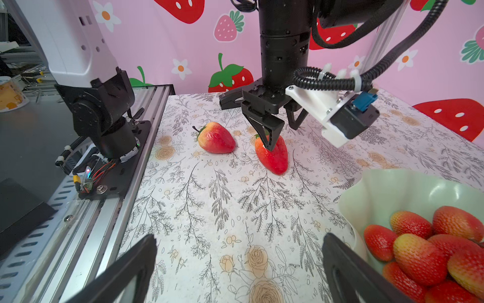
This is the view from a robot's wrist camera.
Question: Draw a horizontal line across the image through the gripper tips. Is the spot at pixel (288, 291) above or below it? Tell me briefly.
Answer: In the image, the spot at pixel (288, 291) is below the gripper tips.

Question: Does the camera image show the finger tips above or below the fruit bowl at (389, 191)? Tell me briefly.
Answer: The finger tips appear below the fruit bowl at (389, 191) in the camera image.

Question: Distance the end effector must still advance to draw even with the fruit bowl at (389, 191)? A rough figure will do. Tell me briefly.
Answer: The fruit bowl at (389, 191): 122 millimetres.

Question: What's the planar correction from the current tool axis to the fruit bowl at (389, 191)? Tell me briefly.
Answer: Shift 213 millimetres right and 72 millimetres down.

